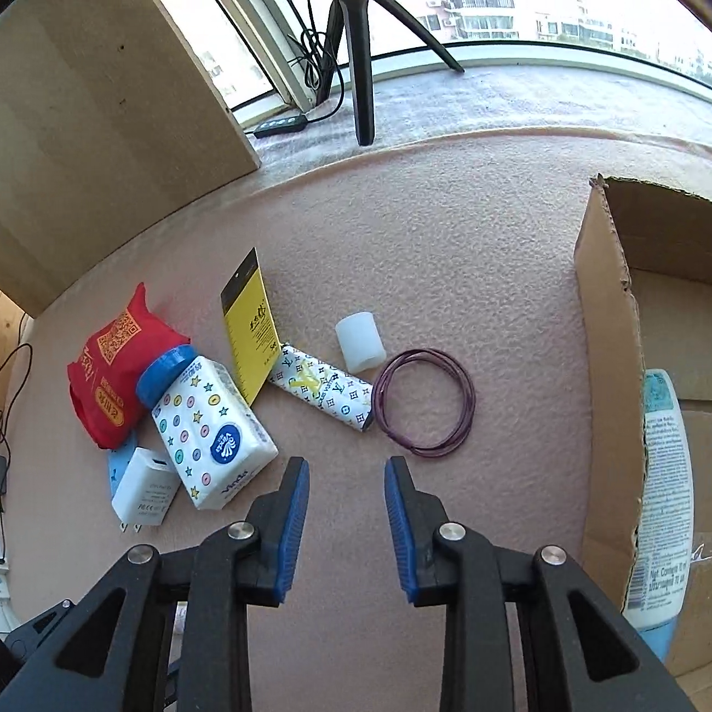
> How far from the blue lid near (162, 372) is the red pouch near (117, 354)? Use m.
0.054 meters
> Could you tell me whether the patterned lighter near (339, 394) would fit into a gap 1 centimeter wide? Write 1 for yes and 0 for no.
0
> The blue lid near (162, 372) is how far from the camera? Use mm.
181 millimeters
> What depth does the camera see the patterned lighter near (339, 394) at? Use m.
0.169 meters
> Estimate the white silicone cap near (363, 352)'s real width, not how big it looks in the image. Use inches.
0.8 inches
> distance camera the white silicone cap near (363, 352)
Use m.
0.173 meters
